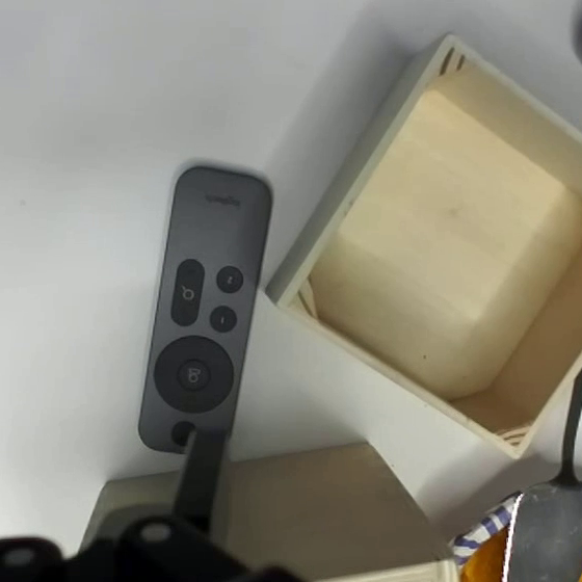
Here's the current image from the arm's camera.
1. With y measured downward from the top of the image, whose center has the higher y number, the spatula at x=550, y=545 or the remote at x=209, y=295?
the spatula
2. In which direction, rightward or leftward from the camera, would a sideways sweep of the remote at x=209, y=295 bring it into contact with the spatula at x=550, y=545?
rightward
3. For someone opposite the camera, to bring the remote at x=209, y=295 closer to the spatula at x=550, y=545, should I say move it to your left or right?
left
